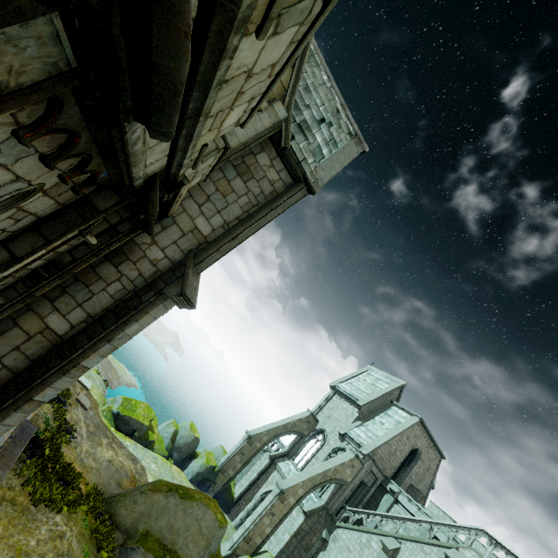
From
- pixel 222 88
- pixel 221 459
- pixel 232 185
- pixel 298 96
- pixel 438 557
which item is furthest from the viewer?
pixel 221 459

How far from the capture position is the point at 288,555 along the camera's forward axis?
20906 millimetres

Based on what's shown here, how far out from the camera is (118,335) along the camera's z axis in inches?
294

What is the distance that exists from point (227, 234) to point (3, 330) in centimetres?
606

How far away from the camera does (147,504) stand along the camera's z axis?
1372cm

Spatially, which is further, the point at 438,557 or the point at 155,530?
the point at 438,557

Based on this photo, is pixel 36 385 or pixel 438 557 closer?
pixel 36 385

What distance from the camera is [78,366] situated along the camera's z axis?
7148mm

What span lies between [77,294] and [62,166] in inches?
230

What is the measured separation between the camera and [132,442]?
66.1ft

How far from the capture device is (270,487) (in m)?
25.6

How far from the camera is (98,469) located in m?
14.8

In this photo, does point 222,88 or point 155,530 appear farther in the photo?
point 155,530

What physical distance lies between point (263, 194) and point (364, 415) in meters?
26.6

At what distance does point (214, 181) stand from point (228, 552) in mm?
23685

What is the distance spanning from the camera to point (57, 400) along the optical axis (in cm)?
1530

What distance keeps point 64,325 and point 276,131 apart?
329 inches

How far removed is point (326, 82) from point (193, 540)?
21874mm

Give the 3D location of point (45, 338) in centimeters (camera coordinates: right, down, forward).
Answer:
(-595, 152, 711)

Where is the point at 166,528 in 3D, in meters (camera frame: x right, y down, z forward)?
(-5.37, 11.87, 13.26)

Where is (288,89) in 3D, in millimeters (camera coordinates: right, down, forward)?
(300, -6207, 9133)

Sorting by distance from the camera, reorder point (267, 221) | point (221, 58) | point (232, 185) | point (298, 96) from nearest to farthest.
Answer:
point (221, 58)
point (232, 185)
point (267, 221)
point (298, 96)

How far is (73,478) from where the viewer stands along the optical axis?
1230 cm
